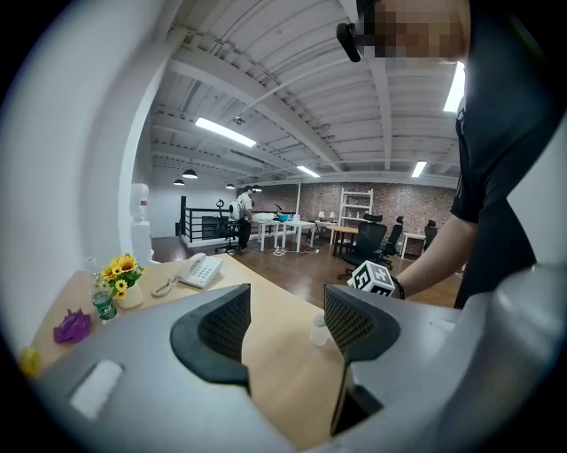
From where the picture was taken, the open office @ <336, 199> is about 189.3 in away.
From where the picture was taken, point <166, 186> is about 160.2 in away.
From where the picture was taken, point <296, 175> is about 213.7 in away.
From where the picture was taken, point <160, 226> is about 158.3 in away.
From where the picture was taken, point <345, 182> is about 181.7 in away.
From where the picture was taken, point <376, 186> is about 159.4 in away.
